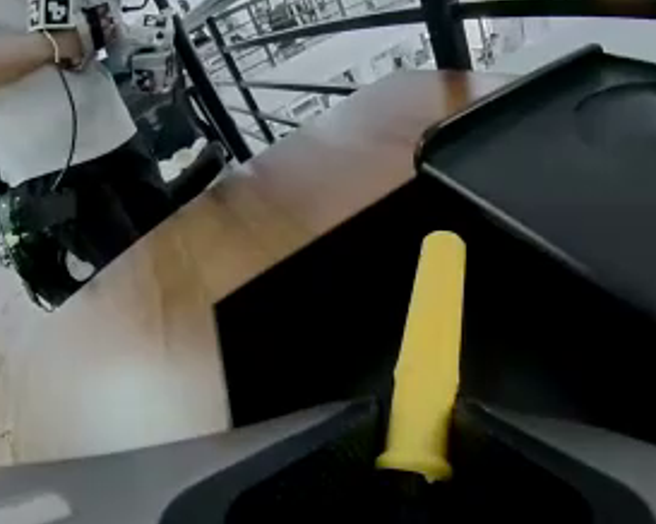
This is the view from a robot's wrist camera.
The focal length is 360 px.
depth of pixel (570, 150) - 13.2 centimeters.
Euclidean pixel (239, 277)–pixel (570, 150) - 25.1 centimeters.
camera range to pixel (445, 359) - 10.7 centimeters.
